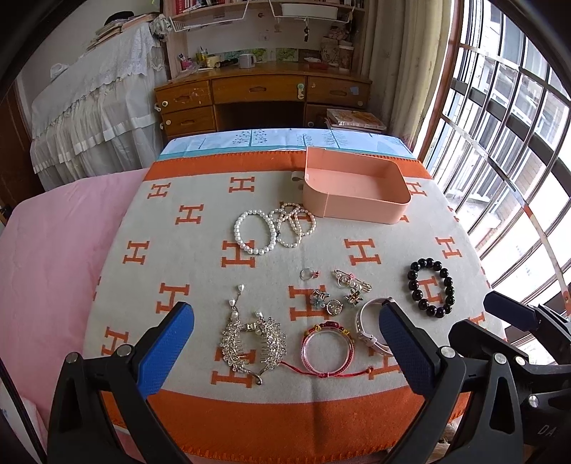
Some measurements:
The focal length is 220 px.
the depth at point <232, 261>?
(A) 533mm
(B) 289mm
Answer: B
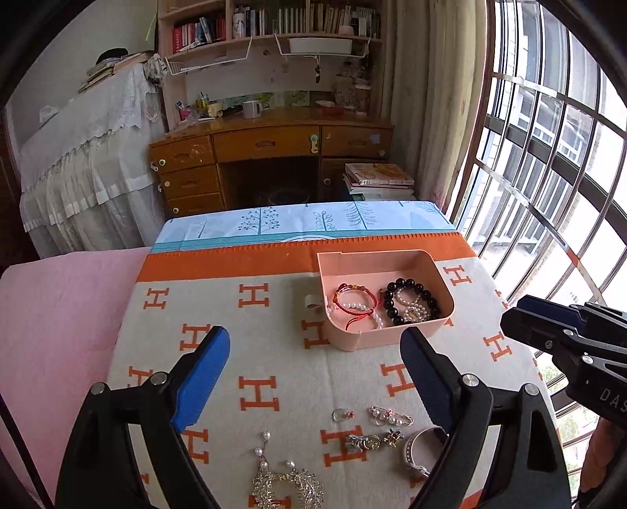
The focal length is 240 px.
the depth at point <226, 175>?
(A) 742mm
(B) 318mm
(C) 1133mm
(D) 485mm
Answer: C
